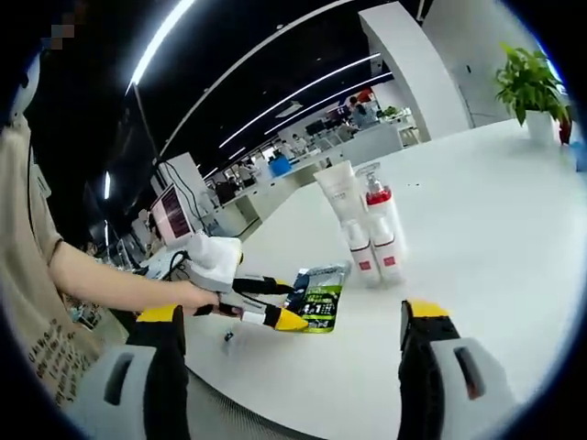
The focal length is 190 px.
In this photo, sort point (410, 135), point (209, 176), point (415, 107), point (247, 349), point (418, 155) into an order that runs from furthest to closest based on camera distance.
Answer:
point (209, 176), point (410, 135), point (415, 107), point (418, 155), point (247, 349)

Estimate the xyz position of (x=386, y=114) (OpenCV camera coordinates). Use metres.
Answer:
(2.556, -2.839, 4.194)

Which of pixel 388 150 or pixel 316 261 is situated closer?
pixel 316 261

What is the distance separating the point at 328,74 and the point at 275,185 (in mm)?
3251

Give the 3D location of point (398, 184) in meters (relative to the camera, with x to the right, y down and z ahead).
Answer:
(0.347, -0.112, 0.554)

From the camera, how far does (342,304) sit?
0.271 metres

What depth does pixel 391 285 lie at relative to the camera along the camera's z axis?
0.253 metres

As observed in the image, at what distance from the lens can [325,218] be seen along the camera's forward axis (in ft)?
2.033

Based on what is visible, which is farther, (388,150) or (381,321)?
(388,150)

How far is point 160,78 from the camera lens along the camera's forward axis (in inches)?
60.50

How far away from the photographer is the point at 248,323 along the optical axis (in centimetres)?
33.3

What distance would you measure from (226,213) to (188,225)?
325.6 cm

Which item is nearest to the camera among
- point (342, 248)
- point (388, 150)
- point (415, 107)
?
point (342, 248)

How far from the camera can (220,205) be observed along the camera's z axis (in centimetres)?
370.9

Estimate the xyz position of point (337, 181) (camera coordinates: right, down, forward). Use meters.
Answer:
(0.067, -0.055, 0.278)

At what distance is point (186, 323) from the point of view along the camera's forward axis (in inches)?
16.62

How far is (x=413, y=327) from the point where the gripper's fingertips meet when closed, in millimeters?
77

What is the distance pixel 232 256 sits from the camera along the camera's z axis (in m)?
0.239

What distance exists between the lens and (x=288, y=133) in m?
5.296

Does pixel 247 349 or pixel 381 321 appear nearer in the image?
pixel 381 321

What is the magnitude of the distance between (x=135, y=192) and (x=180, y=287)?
66.8cm

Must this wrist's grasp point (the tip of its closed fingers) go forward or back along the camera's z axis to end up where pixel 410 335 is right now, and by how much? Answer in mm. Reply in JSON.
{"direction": "back", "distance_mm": 64}

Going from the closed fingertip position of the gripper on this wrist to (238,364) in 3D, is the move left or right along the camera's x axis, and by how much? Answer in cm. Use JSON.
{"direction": "left", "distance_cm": 9.8}

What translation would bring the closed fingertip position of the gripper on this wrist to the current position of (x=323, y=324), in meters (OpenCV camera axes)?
(0.035, 0.101, 0.124)

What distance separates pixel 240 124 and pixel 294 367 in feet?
17.839

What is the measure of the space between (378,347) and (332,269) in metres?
0.200

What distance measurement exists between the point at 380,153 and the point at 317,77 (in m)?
3.937
